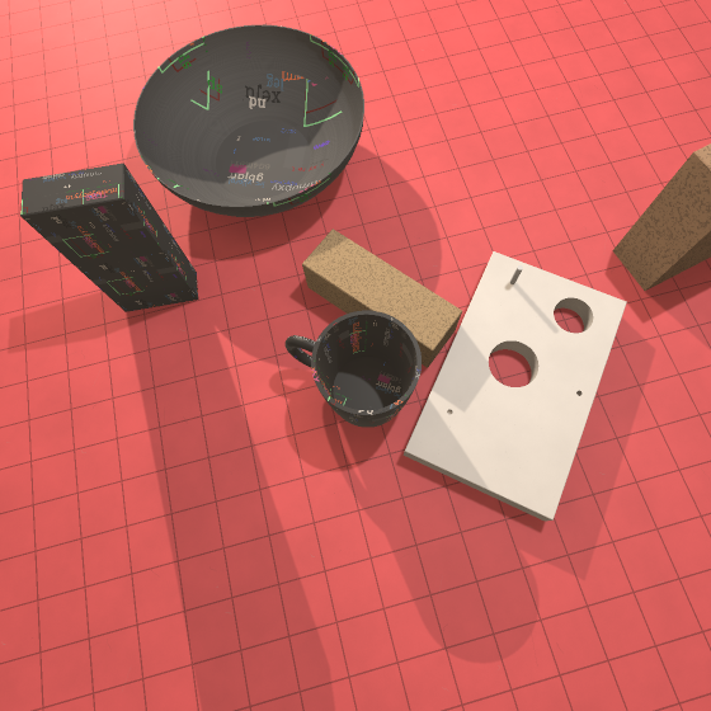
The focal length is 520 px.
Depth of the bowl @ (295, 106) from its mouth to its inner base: 6.9 cm
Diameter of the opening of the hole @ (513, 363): 4.4 cm
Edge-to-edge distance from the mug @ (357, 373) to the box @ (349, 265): 0.9 cm
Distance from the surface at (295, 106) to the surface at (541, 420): 42.9 cm
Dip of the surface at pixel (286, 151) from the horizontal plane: 0 deg
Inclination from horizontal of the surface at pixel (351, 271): 0 deg
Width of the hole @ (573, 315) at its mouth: 3.6 cm
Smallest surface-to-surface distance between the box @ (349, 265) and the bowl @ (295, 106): 3.7 cm
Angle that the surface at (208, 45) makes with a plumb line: 11 deg
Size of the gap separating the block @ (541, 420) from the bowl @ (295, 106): 16.5 cm
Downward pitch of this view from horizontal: 70 deg
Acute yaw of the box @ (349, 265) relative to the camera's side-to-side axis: 37 deg
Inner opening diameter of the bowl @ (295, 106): 22.5 cm
